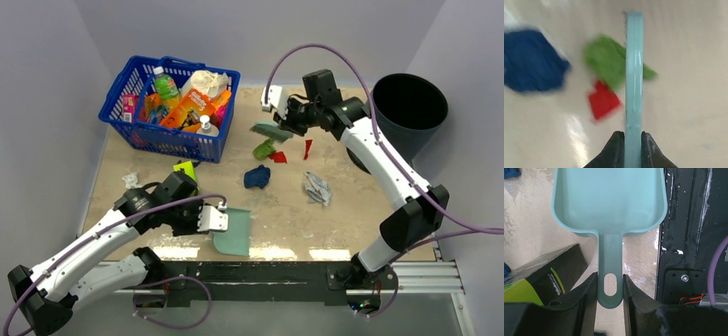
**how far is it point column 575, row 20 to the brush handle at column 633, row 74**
0.263m

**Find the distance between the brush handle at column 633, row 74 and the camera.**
0.143m

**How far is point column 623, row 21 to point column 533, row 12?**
0.125m

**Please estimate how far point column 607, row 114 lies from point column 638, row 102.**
0.262m

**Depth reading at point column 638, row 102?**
0.137m

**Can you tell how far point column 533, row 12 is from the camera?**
0.369m

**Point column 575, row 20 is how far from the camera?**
0.384m

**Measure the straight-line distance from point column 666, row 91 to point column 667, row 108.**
0.029m

